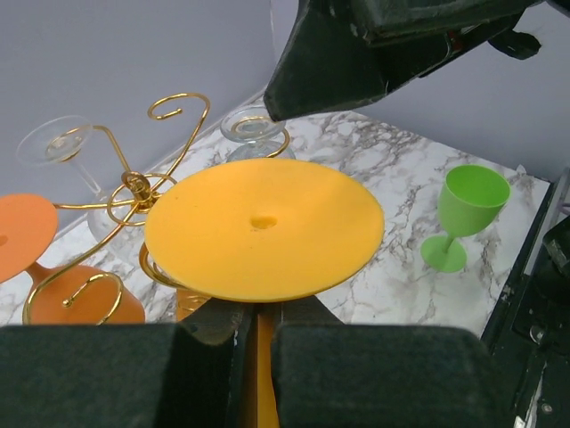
what is distance of the point at x=253, y=61 to the camera
(in inches) Leave out the unit.

36.4

Which one is closer to the lens, the point at x=543, y=267 or the point at x=233, y=59, in this image?

point at x=543, y=267

Which is nearer to us in this shot, the point at x=307, y=86 or the point at x=144, y=278?

point at x=307, y=86

